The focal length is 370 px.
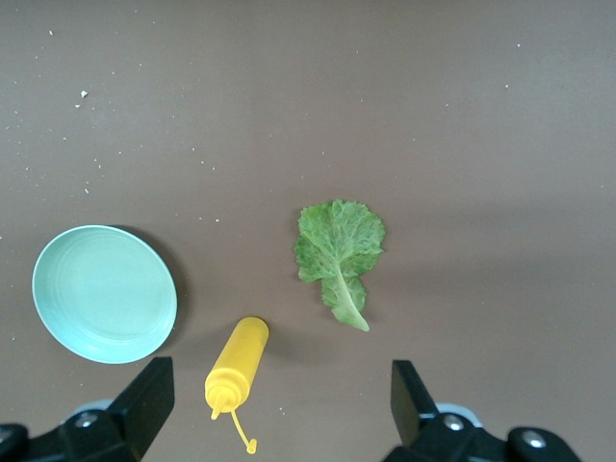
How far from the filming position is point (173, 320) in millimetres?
499

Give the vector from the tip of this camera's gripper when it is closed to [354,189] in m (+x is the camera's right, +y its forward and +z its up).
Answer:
(0.067, 0.310, 0.115)

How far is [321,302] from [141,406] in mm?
396

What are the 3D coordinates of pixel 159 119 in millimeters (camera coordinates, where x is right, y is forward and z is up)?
(-190, 467, 142)

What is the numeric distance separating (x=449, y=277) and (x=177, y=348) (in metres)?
0.394

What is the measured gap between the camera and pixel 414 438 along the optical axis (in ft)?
0.368

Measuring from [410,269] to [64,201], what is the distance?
1.547ft

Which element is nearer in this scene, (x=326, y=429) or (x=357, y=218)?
(x=357, y=218)

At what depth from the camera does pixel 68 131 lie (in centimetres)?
47.6

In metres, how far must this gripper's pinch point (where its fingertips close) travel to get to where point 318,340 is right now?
0.370

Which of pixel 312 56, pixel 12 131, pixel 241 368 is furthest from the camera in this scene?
pixel 12 131

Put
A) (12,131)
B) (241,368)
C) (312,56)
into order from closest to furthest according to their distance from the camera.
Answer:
(241,368) → (312,56) → (12,131)

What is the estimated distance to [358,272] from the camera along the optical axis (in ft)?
1.608

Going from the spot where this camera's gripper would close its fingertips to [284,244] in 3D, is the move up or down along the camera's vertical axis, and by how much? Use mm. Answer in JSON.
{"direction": "up", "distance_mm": 43}

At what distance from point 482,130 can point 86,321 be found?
0.593 metres

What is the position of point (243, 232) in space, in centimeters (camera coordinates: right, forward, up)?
(-8.8, 49.3, 0.0)

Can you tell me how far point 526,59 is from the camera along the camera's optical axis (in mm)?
430

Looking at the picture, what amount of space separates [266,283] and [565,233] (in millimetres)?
393

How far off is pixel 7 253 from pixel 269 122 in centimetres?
41.4

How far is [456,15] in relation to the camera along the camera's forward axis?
42.5 cm

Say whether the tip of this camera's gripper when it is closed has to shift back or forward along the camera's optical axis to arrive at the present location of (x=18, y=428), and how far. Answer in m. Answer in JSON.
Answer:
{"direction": "back", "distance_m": 0.059}

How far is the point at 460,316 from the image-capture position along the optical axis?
502 millimetres

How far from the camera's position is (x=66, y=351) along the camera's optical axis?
548 millimetres

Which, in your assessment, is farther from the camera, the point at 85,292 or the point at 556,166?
the point at 85,292

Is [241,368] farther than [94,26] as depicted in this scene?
No

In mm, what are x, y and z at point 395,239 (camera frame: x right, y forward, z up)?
(110, 484, -8)

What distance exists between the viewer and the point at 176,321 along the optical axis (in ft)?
1.730
